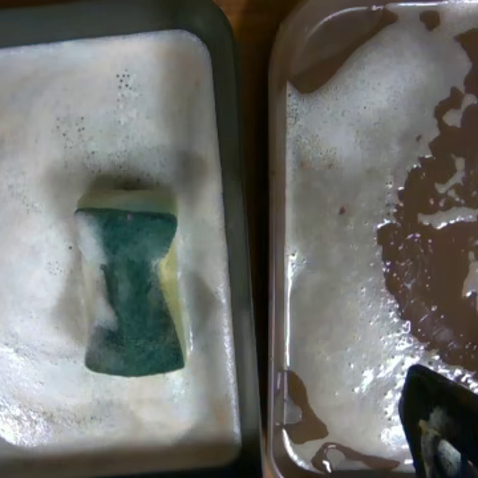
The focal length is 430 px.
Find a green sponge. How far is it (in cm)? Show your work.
Position in the image: (125, 218)
Opposite edges: (124, 191), (136, 376)
Apparent size = sqrt((136 - 124)^2 + (376 - 191)^2) = 185 px
Actual size ≈ 9.6 cm
Distance = focal length * actual size / apparent size = 430 * 9.6 / 185 = 22.3 cm
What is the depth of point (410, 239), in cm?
23.9
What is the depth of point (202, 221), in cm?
23.5
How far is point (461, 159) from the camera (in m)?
0.228
